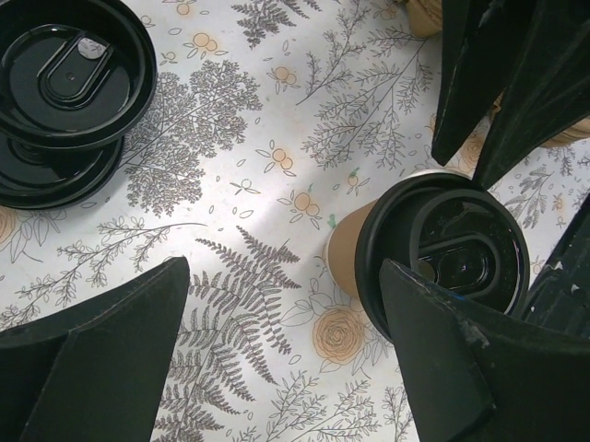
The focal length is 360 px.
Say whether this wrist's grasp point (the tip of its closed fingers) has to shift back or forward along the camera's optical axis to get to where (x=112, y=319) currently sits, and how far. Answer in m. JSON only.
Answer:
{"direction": "back", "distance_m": 0.063}

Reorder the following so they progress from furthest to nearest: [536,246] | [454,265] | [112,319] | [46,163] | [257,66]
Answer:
[536,246] > [257,66] > [46,163] > [454,265] > [112,319]

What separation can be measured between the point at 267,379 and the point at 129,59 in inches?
8.37

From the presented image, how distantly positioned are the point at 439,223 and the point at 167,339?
0.122 meters

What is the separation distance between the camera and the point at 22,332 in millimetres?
74

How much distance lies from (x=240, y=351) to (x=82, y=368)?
0.575 ft

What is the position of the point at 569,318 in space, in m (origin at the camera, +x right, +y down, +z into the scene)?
(0.248, 0.083, 0.315)

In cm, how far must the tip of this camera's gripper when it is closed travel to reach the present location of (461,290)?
8.0

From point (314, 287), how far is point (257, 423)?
0.320ft

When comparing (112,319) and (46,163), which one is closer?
(112,319)

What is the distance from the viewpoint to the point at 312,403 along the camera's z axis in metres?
0.250

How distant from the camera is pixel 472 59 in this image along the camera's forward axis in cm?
15.6

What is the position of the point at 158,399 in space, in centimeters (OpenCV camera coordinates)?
(-4.3, 5.8, 11.8)

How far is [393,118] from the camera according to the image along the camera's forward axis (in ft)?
0.927

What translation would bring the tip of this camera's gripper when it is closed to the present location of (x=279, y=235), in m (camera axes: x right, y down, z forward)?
(-0.004, -0.010, 0.103)

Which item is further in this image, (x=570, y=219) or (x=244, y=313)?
(x=570, y=219)

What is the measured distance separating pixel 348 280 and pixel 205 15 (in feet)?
0.680

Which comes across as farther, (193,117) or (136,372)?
(193,117)

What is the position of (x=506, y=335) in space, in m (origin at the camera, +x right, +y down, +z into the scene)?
(0.044, 0.023, 0.073)

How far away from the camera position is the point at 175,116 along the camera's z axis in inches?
9.48

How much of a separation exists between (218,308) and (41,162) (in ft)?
0.436

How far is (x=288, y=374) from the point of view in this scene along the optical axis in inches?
9.72

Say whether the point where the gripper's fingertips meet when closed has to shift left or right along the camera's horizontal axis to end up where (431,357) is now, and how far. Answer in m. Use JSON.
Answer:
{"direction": "right", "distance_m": 0.041}

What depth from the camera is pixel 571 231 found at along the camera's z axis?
322 mm

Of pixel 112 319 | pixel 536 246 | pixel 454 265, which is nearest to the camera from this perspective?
pixel 112 319

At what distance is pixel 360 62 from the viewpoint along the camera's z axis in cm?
27.9

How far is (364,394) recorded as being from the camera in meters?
0.260
